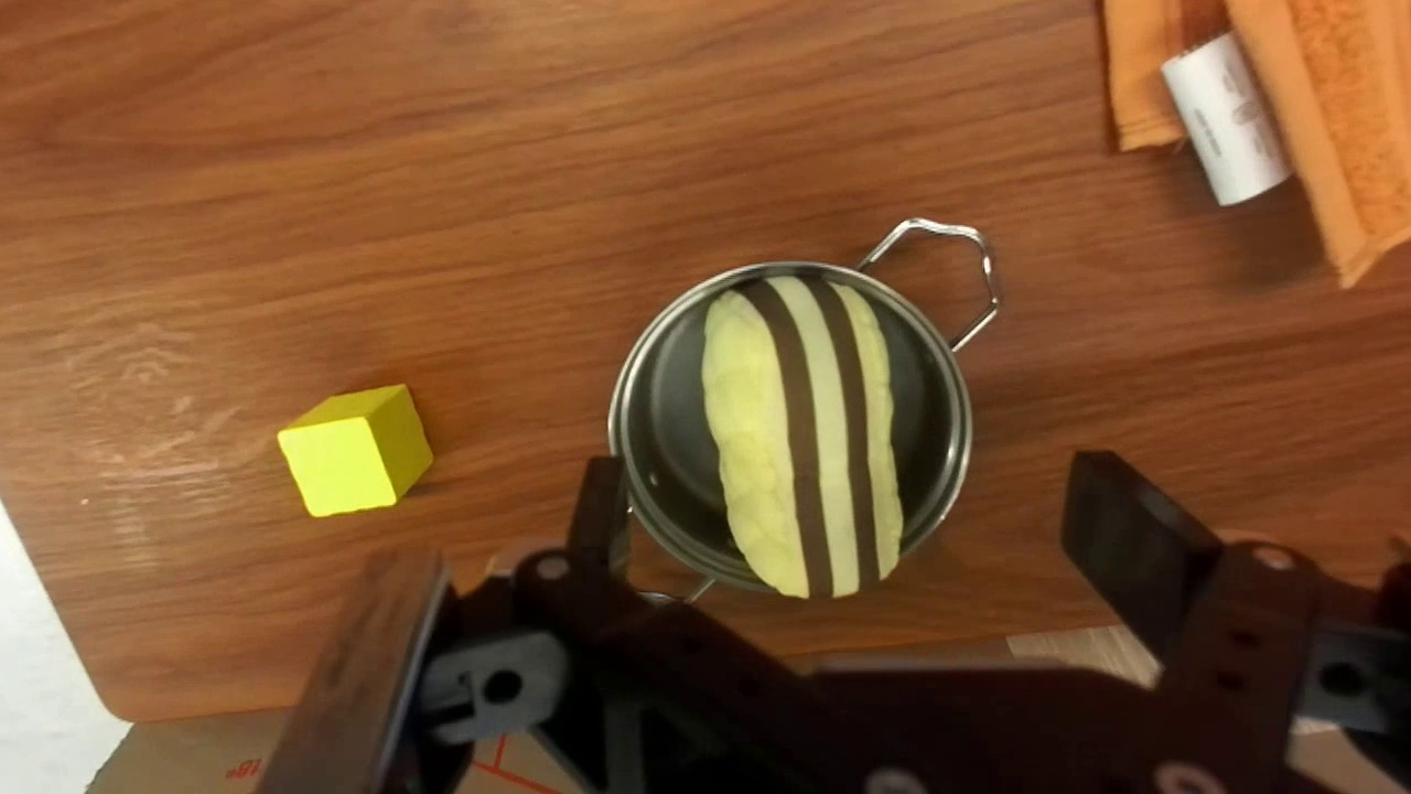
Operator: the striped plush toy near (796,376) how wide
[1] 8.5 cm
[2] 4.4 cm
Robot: 2
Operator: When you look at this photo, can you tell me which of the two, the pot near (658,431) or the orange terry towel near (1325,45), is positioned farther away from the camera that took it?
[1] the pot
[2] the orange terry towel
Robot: 1
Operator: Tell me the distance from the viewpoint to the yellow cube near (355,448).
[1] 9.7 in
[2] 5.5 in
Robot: 1
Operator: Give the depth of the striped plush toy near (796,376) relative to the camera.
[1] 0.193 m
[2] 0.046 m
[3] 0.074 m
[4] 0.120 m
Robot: 1
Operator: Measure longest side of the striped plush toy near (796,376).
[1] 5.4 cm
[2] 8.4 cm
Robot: 2
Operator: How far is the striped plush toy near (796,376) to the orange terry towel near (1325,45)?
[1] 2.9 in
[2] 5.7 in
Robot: 2
